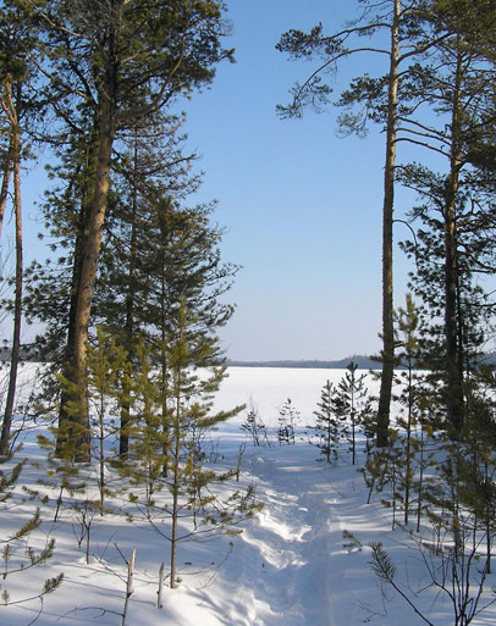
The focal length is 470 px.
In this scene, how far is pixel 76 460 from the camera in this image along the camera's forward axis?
9557 mm

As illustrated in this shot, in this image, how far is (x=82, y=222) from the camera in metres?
12.2

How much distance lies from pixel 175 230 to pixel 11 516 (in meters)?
7.41

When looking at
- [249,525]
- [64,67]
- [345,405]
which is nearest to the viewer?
[249,525]

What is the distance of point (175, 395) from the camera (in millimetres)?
5816

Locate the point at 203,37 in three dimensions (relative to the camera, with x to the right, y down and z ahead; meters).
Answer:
(-0.91, -5.63, 9.44)

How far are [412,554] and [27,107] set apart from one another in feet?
40.6

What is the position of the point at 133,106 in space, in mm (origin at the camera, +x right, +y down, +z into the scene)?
(-2479, -4474, 10031)

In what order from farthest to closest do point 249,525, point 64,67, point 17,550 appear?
point 64,67 > point 249,525 > point 17,550

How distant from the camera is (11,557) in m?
5.12

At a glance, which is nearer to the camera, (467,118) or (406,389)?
(406,389)

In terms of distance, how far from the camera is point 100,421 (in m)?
6.37

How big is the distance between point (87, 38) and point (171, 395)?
714cm

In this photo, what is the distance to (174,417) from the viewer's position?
18.8ft

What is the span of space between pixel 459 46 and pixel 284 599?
1171cm

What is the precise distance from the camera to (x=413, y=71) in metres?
12.1

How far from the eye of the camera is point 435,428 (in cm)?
728

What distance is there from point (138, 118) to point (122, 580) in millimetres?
8869

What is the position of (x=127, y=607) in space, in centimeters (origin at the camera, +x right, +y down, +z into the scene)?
(-119, 291, 470)

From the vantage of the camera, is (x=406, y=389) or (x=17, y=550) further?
(x=406, y=389)

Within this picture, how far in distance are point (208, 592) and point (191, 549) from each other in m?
1.18

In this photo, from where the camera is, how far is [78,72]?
10185 millimetres

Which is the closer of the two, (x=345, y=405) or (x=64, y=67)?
(x=64, y=67)
